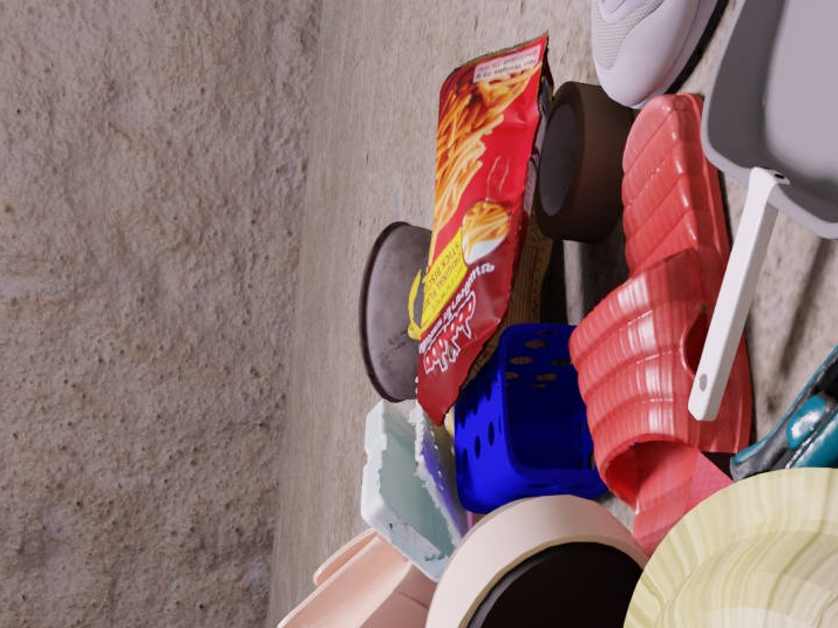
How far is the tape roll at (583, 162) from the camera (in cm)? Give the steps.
Endpoints: (593, 84), (572, 241)
Physical size ≈ 9.6 cm
Size in the image = sqrt((593 - 572)^2 + (241 - 84)^2) = 158 px
Focal length ≈ 1080 px
Distance from the camera = focal length * physical size / size in the image = 1080 * 9.6 / 158 = 65.6 cm
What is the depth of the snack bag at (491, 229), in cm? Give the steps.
Endpoints: (488, 54), (441, 422)
Physical size ≈ 21.3 cm
Size in the image = sqrt((488 - 441)^2 + (422 - 54)^2) = 371 px
Distance from the camera = focal length * physical size / size in the image = 1080 * 21.3 / 371 = 62.0 cm
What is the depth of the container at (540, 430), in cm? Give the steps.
Endpoints: (530, 323), (530, 497)
Physical size ≈ 9.9 cm
Size in the image = 497 - 323 = 174 px
Distance from the camera = focal length * physical size / size in the image = 1080 * 9.9 / 174 = 61.4 cm
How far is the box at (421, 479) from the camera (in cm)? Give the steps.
Endpoints: (418, 405), (408, 560)
Physical size ≈ 10.2 cm
Size in the image = sqrt((418 - 408)^2 + (560 - 405)^2) = 155 px
Distance from the camera = focal length * physical size / size in the image = 1080 * 10.2 / 155 = 71.1 cm
